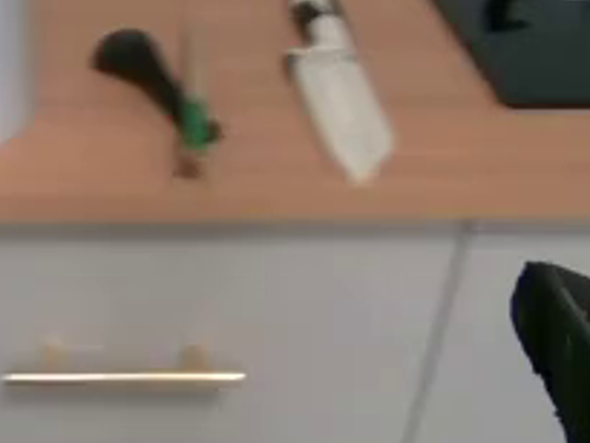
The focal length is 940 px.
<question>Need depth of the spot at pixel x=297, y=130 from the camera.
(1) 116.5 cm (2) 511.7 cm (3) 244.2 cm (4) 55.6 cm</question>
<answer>4</answer>
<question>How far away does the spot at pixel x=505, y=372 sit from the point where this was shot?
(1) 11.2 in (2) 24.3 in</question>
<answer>2</answer>
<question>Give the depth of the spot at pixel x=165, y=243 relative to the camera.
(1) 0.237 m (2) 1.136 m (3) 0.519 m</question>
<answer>3</answer>
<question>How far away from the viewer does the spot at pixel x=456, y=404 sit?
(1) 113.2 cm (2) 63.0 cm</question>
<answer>2</answer>
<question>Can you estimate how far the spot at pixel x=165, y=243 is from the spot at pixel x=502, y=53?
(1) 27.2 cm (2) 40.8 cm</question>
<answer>1</answer>
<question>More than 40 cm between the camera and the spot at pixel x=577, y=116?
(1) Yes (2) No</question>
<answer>1</answer>
